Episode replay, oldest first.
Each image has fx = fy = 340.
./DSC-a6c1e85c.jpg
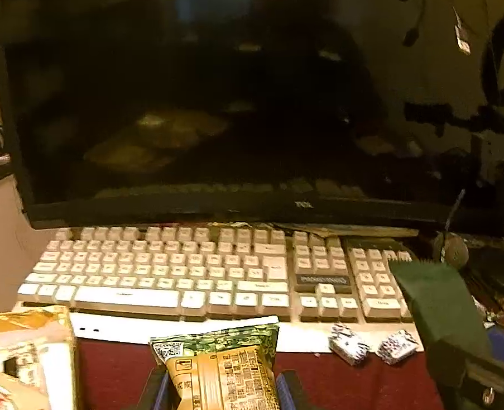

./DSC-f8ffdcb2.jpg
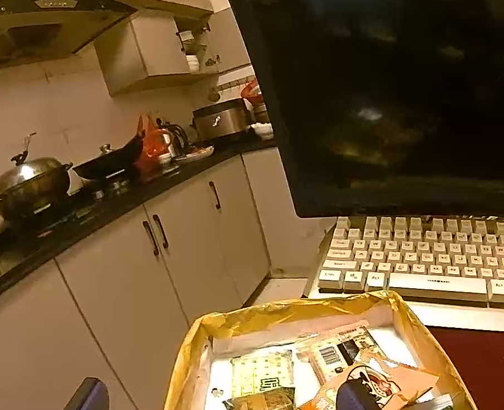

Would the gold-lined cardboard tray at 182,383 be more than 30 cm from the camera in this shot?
No.
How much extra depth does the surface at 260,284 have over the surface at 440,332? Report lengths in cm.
Approx. 154.5 cm.
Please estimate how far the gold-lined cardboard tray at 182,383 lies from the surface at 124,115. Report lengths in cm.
Approx. 177.8 cm.
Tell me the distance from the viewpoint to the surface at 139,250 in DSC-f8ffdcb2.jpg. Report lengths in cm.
Approx. 107.6 cm.
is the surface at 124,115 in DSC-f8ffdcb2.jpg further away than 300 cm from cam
No.
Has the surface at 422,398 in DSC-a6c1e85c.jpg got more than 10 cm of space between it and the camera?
Yes.
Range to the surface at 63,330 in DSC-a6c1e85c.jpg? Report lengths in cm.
Approx. 25.6 cm.
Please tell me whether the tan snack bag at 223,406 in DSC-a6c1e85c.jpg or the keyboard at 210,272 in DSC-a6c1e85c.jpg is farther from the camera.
The keyboard.
